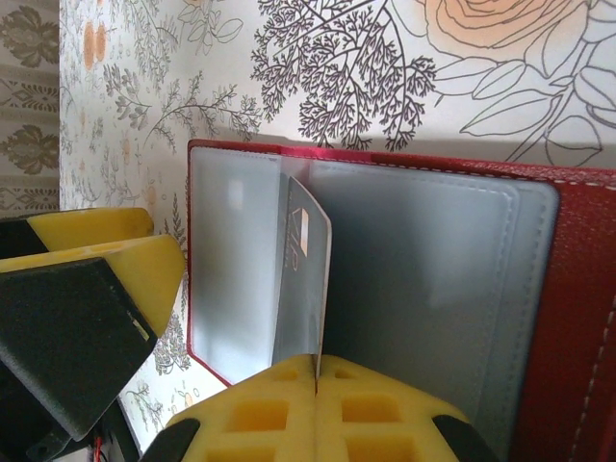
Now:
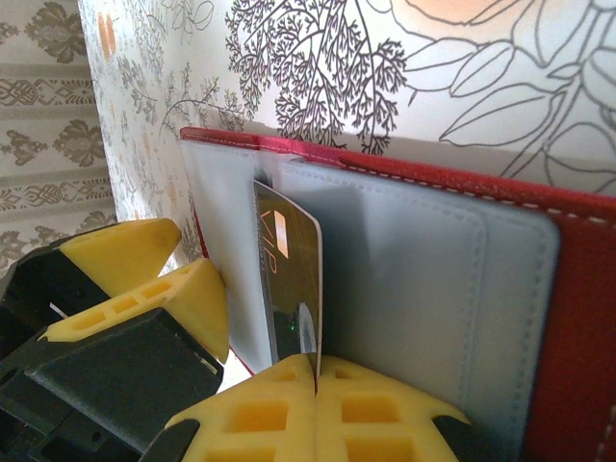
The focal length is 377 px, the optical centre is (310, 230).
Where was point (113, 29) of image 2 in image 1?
[104, 38]
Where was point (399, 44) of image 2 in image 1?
[431, 60]
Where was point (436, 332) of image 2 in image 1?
[449, 285]
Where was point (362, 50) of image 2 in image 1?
[396, 64]
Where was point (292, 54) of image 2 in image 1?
[325, 65]
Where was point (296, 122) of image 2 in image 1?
[321, 122]
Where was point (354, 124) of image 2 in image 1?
[382, 122]
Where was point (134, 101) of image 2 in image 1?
[118, 108]
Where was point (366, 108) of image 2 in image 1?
[395, 109]
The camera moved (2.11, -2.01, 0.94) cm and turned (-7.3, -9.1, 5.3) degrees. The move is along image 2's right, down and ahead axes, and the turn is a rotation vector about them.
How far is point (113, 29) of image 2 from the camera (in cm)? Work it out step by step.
Match in image 1: (104, 38)
Lens distortion: small
Without the rotation = (104, 38) rotated by (7.3, 9.1, -5.3) degrees = (146, 9)
Disparity in x = 146 - 113 = 33 px
Pixels from centre = 146 - 310 = -164 px
Depth = (focal length * move right - pixels from centre * move ahead) / disparity = (377 * 2.11 - (-164) * 0.94) / 33 = (795.47 - (-154.16)) / 33 = 949.63 / 33 = 28.8 cm
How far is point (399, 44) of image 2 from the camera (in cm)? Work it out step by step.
Match in image 1: (431, 60)
Lens distortion: small
Without the rotation = (431, 60) rotated by (7.3, 9.1, -5.3) degrees = (492, -31)
Disparity in x = 492 - 399 = 93 px
Pixels from centre = 492 - 310 = 182 px
Depth = (focal length * move right - pixels from centre * move ahead) / disparity = (377 * 2.11 - 182 * 0.94) / 93 = (795.47 - 171.08) / 93 = 624.39 / 93 = 6.7 cm
